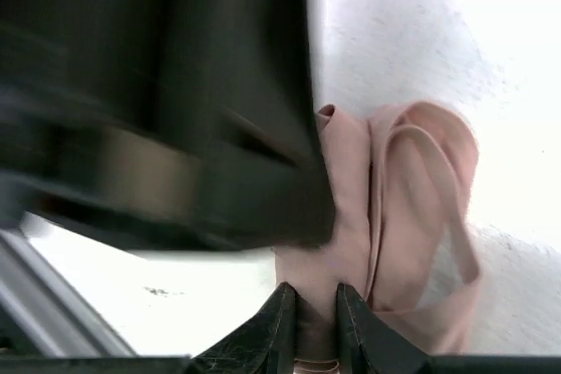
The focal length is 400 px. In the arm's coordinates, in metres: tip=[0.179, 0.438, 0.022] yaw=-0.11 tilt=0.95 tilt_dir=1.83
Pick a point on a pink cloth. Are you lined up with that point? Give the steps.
Pink cloth: pixel (399, 165)
Going straight down, the gripper lands at: (334, 280)
Gap right in the image ≈ 0.032 m
Gap up in the image ≈ 0.044 m
Image right, in the arm's axes = (cos(yaw), sin(yaw)) = (cos(-0.11), sin(-0.11)) = (0.994, -0.110)
Image up, in the arm's axes = (-sin(yaw), cos(yaw)) = (0.110, 0.994)
Move = gap right × image right + gap up × image up = 0.032 × (0.994, -0.110) + 0.044 × (0.110, 0.994) = (0.037, 0.040) m
Goal = tip + move = (0.179, 0.438) + (0.037, 0.040) = (0.216, 0.478) m
Distance to move = √(0.037² + 0.040²) = 0.054 m
Lined up (within 0.02 m)? 0.054 ≥ 0.02, so no
